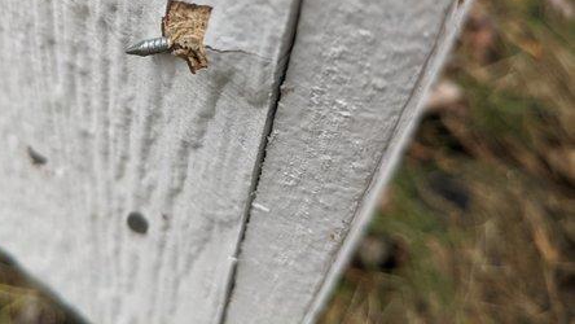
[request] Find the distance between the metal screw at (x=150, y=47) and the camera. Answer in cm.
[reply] 22.9 cm.
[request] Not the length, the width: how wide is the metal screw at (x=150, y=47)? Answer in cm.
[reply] 0.4 cm.
